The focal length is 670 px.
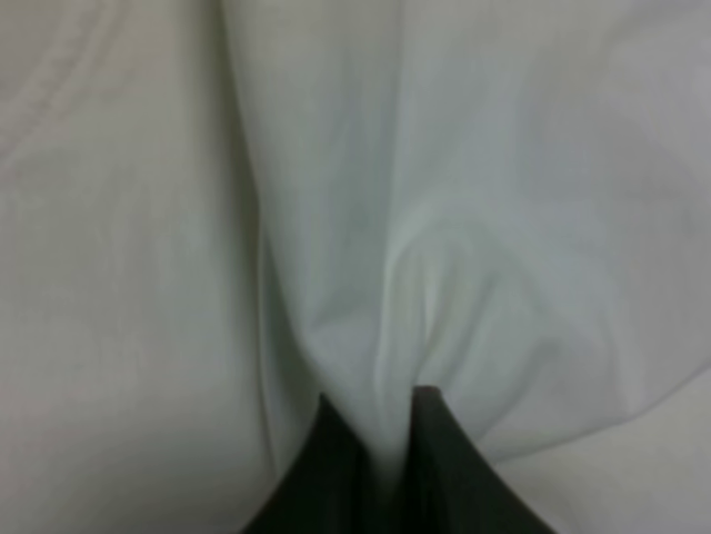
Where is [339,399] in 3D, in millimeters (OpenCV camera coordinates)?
(-2, 21, 112)

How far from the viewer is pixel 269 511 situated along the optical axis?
3.22 inches

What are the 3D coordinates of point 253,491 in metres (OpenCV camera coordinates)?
(-0.023, 0.051, 0.156)

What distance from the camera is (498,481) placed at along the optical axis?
0.288 feet

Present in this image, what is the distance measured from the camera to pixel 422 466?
94 millimetres

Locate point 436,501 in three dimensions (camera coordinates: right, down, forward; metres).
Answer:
(0.011, 0.029, 0.085)

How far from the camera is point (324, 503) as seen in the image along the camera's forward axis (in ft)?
0.28

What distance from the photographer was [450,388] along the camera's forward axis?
16.3 cm

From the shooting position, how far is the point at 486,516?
0.08m

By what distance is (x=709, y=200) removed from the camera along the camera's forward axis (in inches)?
7.22

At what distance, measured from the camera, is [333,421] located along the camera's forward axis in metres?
0.10

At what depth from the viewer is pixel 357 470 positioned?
0.10 m
